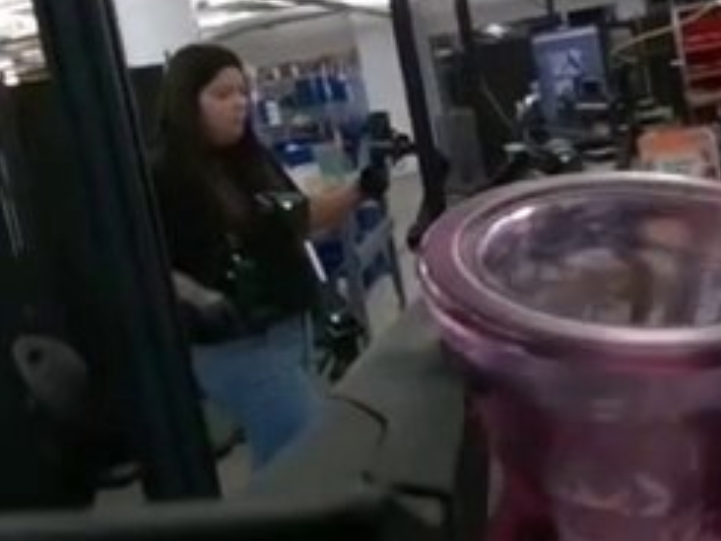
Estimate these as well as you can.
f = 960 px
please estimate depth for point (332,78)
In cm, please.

508.9 cm

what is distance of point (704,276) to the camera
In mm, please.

92 mm

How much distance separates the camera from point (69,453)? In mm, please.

2799 mm

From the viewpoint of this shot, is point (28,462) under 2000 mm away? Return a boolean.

False

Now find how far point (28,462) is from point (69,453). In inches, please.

16.2 in

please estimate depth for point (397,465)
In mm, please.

67 mm

